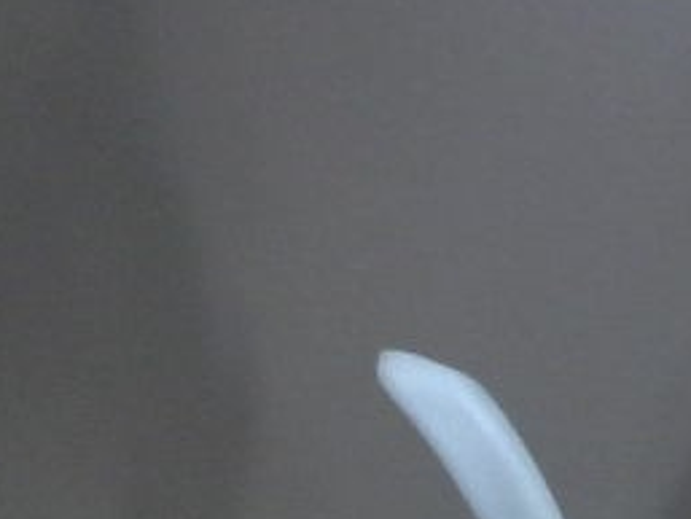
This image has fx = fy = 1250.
How far away from the viewer does the spot at pixel x=116, y=106 sit?
23.6 cm.
Say the depth of the spot at pixel x=90, y=302.
23.3 cm.
Give me the depth of the spot at pixel x=49, y=221.
23.3 cm.
